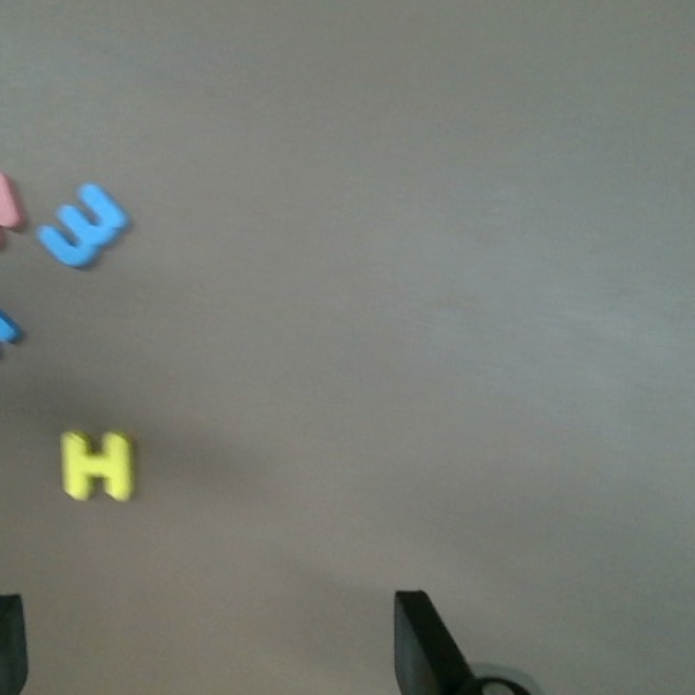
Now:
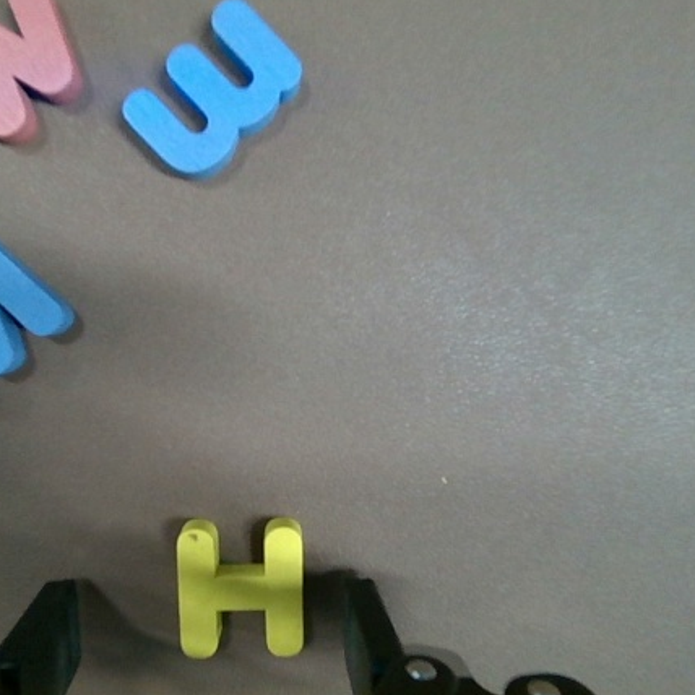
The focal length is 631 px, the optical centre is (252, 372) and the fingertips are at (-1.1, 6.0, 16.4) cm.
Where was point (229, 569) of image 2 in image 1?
[91, 455]
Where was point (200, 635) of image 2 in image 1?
[76, 488]
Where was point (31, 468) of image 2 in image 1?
[0, 405]
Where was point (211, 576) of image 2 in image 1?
[81, 458]
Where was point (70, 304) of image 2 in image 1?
[17, 325]
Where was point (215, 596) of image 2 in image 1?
[83, 469]
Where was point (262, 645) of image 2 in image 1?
[109, 494]
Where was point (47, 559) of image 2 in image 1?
[7, 449]
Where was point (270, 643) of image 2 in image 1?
[113, 493]
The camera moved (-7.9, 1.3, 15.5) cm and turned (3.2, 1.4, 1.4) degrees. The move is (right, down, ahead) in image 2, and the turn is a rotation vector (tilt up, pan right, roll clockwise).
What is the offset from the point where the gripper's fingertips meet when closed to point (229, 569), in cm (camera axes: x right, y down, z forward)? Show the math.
In image 1: (91, 455)
Lens distortion: small
Corrected for the turn = (91, 455) rotated by (-3.2, -1.4, -1.4) degrees = (75, 496)
Parallax in x = 75 - 229 = -154 px
Pixels from centre = 75 - 252 = -177 px
Depth = (focal length × move right - pixels from centre × move ahead) / parallax = (631 × (-7.9) - (-177) × 15.5) / (-154) = (-4984.9 - (-2743.5)) / (-154) = -2241.4 / (-154) = 14.6 cm
Right of the camera = (x - centre x) × depth / focal length = (229 - 252) × 14.6 / 631 = -0.5 cm
Down from the camera = (y - centre y) × depth / focal length = (569 - 372) × 14.6 / 631 = 4.6 cm
Offset = (right, down, depth) - fingertips = (-0.5, 4.6, 14.6) - (-1.1, 6.0, 16.4) = (0.6, -1.4, -1.8) cm
Between the fingers? maybe
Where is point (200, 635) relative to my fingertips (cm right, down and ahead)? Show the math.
In image 1: (76, 488)
Lens distortion: small
Corrected for the turn = (76, 488) rotated by (-3.2, -1.4, -1.4) degrees = (60, 530)
Parallax in x = 60 - 200 = -140 px
Pixels from centre = 60 - 252 = -192 px
Depth = (focal length × move right - pixels from centre × move ahead) / parallax = (631 × (-7.9) - (-192) × 15.5) / (-140) = (-4984.9 - (-2976)) / (-140) = -2008.9 / (-140) = 14.3 cm
Right of the camera = (x - centre x) × depth / focal length = (200 - 252) × 14.3 / 631 = -1.2 cm
Down from the camera = (y - centre y) × depth / focal length = (635 - 372) × 14.3 / 631 = 6.0 cm
Offset = (right, down, depth) - fingertips = (-1.2, 6.0, 14.3) - (-1.1, 6.0, 16.4) = (-0.1, 0.0, -2.1) cm
Between the fingers? yes
